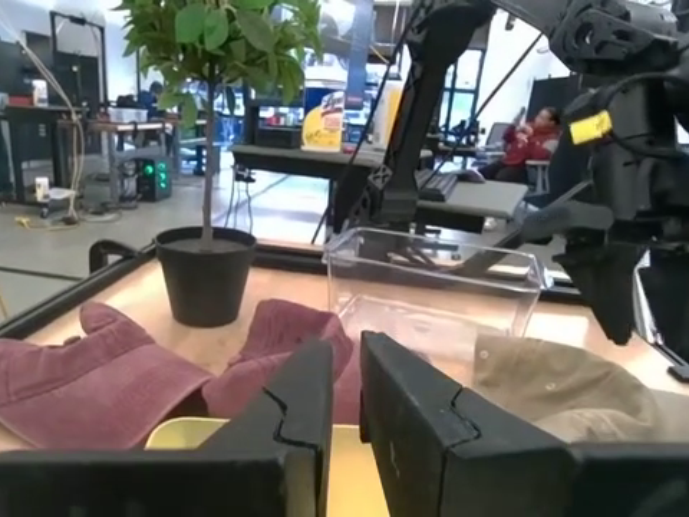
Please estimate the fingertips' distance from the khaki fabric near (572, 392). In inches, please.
15 inches
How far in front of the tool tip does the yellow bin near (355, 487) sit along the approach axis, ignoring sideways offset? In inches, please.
6 inches
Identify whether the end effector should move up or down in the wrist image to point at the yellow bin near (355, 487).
down
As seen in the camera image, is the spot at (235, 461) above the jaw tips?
no
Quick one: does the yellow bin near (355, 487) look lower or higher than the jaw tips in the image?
lower
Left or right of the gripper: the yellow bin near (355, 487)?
right
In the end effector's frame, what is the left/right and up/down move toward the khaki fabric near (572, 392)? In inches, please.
right by 9 inches / down by 8 inches
